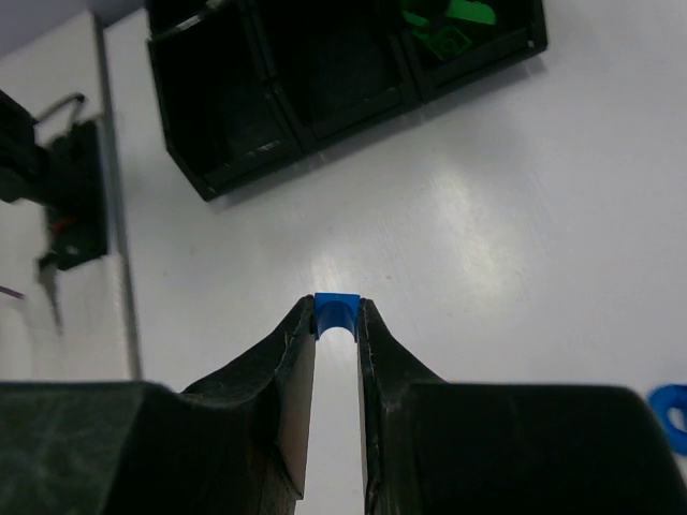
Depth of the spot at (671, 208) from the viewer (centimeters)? 33.3
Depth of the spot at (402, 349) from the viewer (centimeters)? 9.5
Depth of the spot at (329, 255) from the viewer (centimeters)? 41.1
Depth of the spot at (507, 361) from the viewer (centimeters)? 34.1
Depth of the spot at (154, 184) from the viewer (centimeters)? 50.5
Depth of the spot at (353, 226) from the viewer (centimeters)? 41.2
